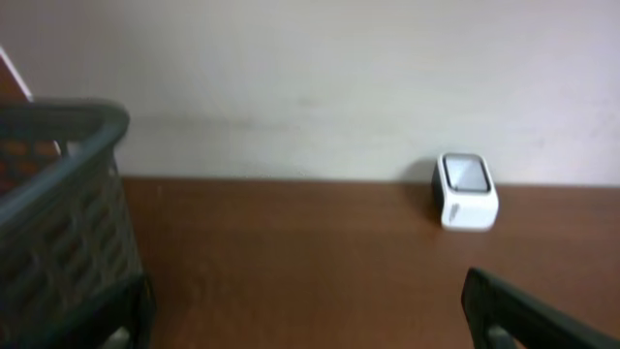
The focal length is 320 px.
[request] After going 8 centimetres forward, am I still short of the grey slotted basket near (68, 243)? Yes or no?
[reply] yes
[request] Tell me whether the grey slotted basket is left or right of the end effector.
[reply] left
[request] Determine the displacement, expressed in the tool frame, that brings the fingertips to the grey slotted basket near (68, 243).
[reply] left: 17.7 centimetres, down: 7.3 centimetres and forward: 11.1 centimetres
